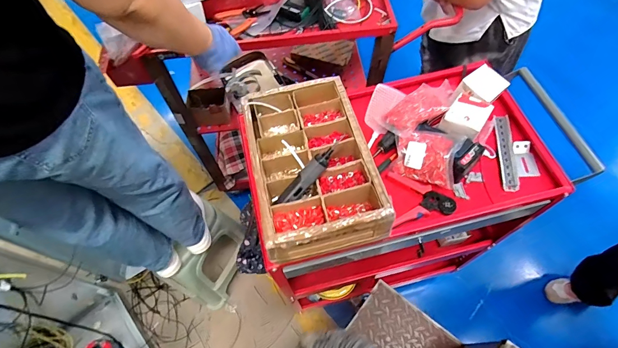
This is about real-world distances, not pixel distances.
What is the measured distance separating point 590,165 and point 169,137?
73.66 inches

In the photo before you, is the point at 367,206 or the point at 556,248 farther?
the point at 556,248

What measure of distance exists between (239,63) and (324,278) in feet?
2.858

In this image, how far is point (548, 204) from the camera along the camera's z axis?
2.669 feet

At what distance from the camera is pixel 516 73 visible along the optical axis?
98.3 centimetres

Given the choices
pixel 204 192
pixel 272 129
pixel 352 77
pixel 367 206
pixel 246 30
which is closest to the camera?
pixel 367 206

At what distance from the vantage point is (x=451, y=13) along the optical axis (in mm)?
1008

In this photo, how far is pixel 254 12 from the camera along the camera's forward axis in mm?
985

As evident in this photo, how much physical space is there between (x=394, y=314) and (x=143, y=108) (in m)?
1.832

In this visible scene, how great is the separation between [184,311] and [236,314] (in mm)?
239

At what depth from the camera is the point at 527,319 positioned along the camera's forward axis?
1452 millimetres

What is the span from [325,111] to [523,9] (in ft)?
2.447

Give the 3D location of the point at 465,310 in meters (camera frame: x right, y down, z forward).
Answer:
(0.684, 0.595, 1.504)

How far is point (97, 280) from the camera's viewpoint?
4.731ft

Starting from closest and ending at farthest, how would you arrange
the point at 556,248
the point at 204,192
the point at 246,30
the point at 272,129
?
the point at 272,129, the point at 246,30, the point at 556,248, the point at 204,192

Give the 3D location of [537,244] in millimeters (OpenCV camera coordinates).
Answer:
(1055, 325, 1587)

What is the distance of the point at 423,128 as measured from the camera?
2.769 ft

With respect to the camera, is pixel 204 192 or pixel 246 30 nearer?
pixel 246 30

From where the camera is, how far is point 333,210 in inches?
28.28

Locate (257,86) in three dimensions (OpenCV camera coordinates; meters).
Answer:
(-0.193, -0.328, 1.294)

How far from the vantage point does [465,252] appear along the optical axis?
118.4cm

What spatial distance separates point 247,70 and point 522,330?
1549 mm

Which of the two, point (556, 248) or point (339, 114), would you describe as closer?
point (339, 114)
